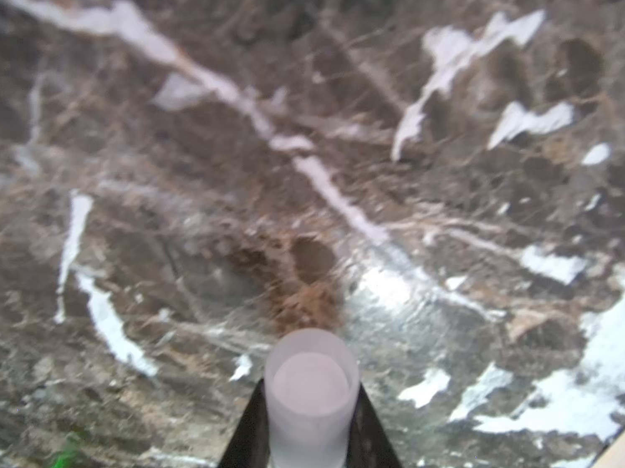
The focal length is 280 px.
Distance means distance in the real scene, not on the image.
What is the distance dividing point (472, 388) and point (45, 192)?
0.570 feet

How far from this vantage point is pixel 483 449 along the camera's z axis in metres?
0.143

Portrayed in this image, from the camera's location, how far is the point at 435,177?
8.4cm

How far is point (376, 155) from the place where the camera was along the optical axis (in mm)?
81

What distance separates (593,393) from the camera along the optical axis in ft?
0.410

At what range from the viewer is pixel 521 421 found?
0.134 meters

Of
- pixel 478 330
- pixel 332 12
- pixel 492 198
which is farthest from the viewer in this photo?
pixel 478 330

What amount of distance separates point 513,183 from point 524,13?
0.040m

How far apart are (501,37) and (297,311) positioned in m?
0.096

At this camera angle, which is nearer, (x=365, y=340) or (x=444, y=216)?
(x=444, y=216)

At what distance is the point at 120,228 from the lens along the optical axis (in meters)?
0.090

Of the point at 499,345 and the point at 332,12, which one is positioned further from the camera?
the point at 499,345

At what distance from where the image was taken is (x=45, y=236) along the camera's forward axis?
0.298 feet

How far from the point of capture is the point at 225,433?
0.448ft

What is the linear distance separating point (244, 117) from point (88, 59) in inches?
1.59

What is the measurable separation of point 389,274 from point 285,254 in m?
0.037

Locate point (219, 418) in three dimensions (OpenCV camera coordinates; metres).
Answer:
(-0.044, 0.082, 0.132)

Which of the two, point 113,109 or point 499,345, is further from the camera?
point 499,345

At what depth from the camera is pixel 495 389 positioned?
124 millimetres

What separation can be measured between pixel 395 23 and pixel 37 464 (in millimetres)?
249

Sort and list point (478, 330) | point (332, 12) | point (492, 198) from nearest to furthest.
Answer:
1. point (332, 12)
2. point (492, 198)
3. point (478, 330)

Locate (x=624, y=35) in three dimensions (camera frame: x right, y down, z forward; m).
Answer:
(0.076, -0.045, 0.070)

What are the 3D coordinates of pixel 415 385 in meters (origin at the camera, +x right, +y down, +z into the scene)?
(0.045, 0.062, 0.123)
